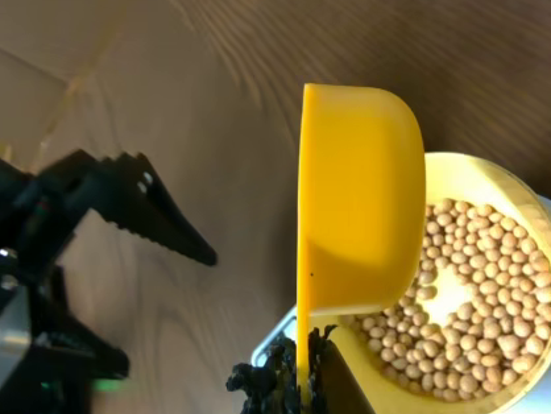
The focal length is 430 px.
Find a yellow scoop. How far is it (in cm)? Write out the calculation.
Position in the image: (361, 164)
Opposite edges: (298, 240), (420, 243)
Apparent size = √((420 − 298)² + (243 − 240)²) = 122 px
Real size ≈ 3.1 cm
Distance from the camera = focal length × real size ÷ apparent size = 430 × 3.1 ÷ 122 = 10.9 cm
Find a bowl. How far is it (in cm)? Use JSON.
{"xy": [469, 179], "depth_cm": 19.1}
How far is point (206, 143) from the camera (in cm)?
47.3
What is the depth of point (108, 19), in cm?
78.0
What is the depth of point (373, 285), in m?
0.10
